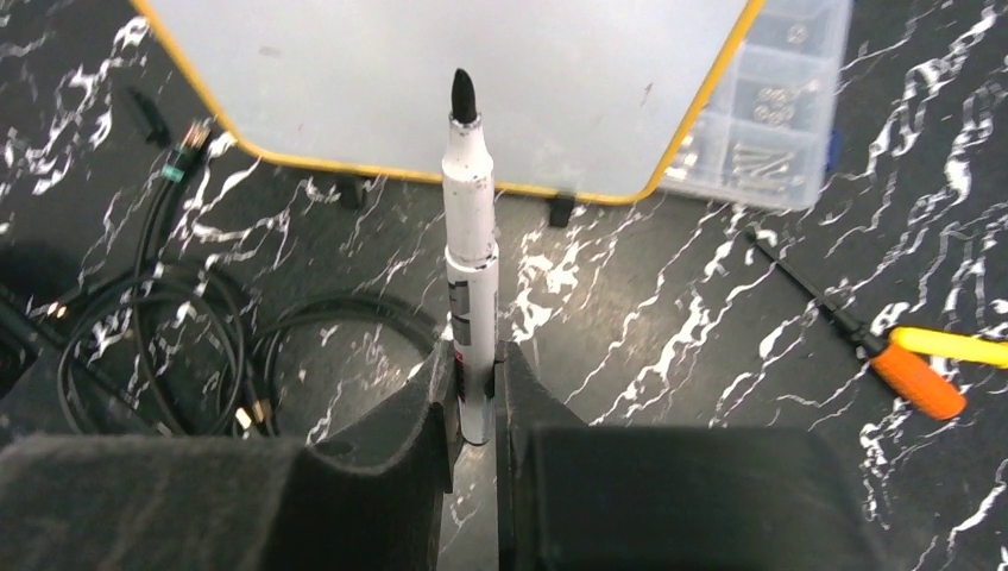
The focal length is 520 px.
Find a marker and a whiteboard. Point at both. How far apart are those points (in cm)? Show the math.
Marker: pixel (467, 163), depth ≈ 8.5 cm
Whiteboard: pixel (320, 76), depth ≈ 27.4 cm
Difference across the image ≈ 13.2 cm
Depth difference = 27.4 - 8.5 = 18.9 cm
Straight-line distance = √(difference across the image² + depth difference²) = √(13.2² + 18.9²) = 23.1 cm
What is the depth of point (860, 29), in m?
0.382
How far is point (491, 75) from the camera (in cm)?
25.9
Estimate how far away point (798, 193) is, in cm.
33.6
